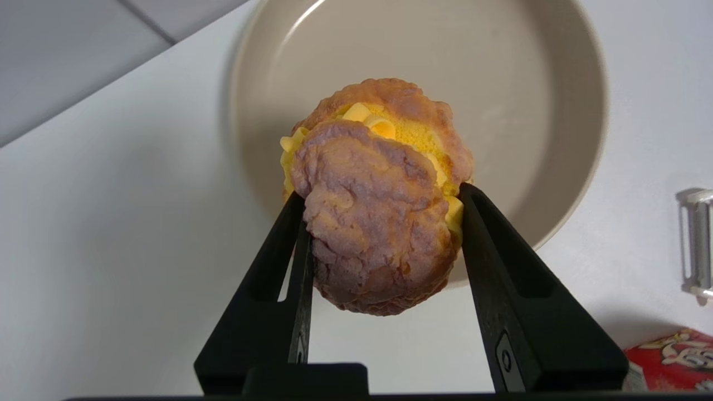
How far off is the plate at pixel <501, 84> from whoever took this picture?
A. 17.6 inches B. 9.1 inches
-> B. 9.1 inches
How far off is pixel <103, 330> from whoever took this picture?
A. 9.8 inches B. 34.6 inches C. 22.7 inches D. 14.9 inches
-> A. 9.8 inches
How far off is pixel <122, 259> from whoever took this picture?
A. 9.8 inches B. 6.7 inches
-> A. 9.8 inches
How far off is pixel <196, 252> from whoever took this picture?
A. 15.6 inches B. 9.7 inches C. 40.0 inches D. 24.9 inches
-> B. 9.7 inches
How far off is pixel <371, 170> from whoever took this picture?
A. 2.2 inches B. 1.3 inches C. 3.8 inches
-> C. 3.8 inches
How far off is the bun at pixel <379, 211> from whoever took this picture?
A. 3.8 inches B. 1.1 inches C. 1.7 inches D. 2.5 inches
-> A. 3.8 inches
